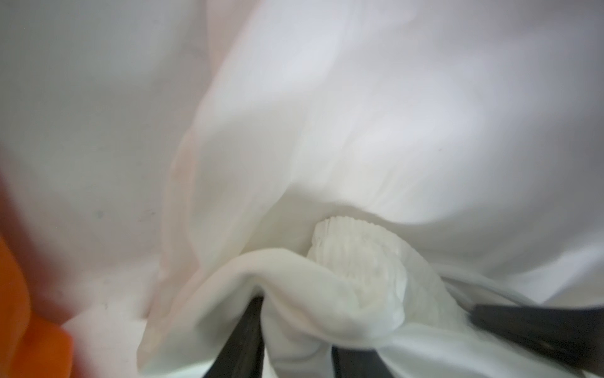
The distance from the camera to pixel x=81, y=80 is 3 inches.
Pixel x=204, y=81 appears at a camera distance of 3 inches.
Relative to the camera, pixel x=92, y=217 sits at a depth of 4 inches.
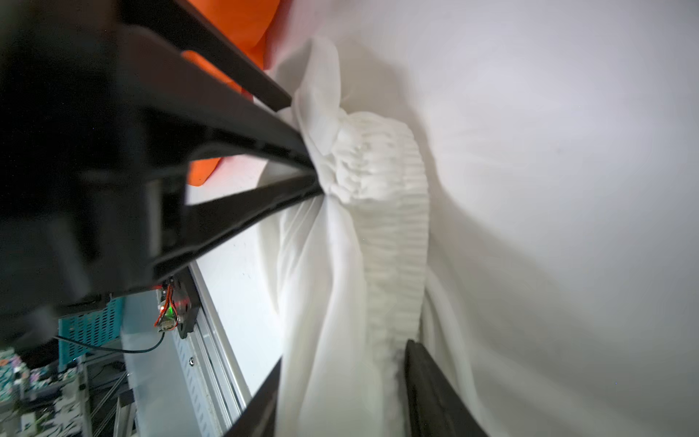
The distance from the camera to pixel x=205, y=207 is 3 inches.
Pixel x=468, y=211 appears at a camera distance of 4 inches.
Relative to the camera, pixel x=202, y=282 sits at a depth of 11 inches.
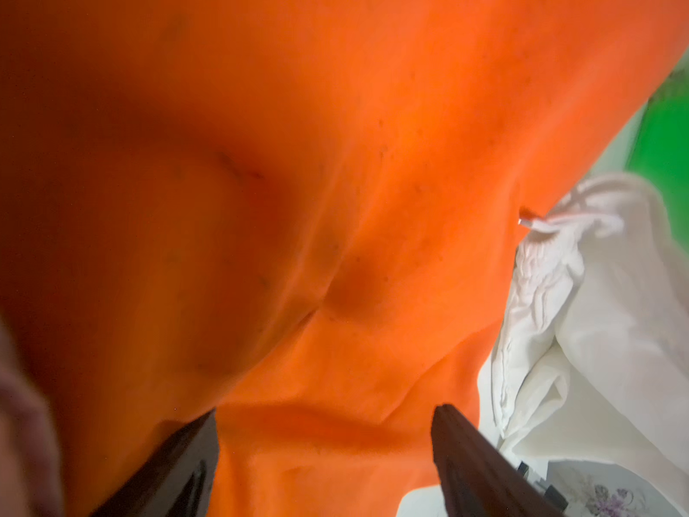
The distance from the camera to pixel x=103, y=132 is 2 inches.
Pixel x=69, y=180 appears at a camera distance of 2 inches.
Relative to the camera, pixel x=269, y=417 sits at a depth of 4 inches.
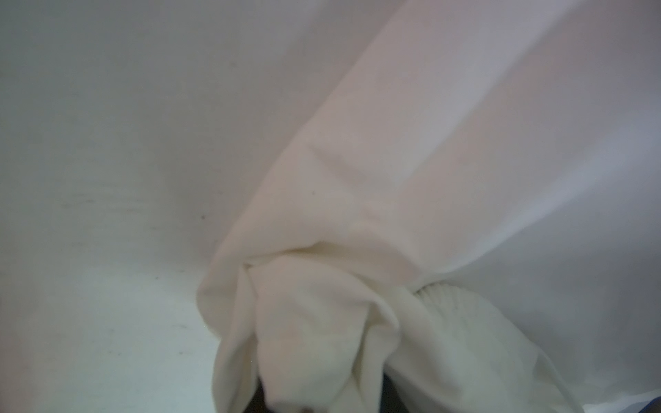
The distance from the camera to pixel x=174, y=174 is 2 inches.
Pixel x=362, y=333 appears at a camera distance of 3 inches.
Relative to the camera, pixel x=72, y=308 sits at a depth of 3 inches.
